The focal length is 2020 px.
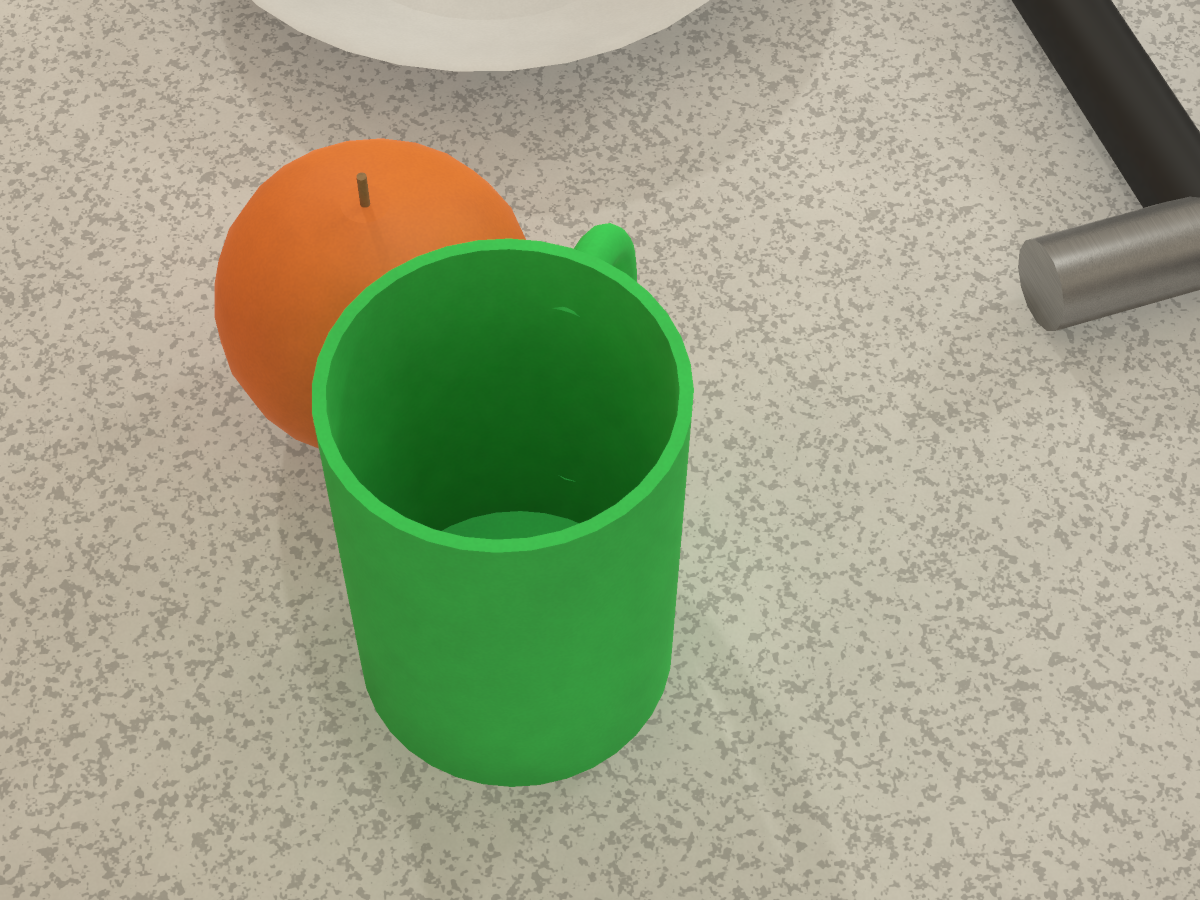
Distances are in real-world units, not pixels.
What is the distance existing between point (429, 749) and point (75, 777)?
0.088m

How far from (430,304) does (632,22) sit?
0.634 ft

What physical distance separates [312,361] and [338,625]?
7.2 cm

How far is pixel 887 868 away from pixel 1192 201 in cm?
21.3

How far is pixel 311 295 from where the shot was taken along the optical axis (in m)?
0.490

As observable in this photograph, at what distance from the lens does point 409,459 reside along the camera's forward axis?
1.623 feet

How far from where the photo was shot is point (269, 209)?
1.652 ft

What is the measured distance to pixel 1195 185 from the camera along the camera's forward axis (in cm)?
57.2

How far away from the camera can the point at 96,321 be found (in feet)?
1.880

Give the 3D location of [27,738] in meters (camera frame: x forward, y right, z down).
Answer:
(0.502, -0.142, 0.072)

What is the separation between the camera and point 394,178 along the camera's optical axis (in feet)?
1.649

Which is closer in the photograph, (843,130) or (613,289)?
(613,289)

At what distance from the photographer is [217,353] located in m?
0.567

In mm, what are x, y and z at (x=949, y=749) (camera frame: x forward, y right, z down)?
(503, 87, 75)

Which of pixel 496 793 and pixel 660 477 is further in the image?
pixel 496 793

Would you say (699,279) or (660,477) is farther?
(699,279)

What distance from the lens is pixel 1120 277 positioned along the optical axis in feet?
1.829
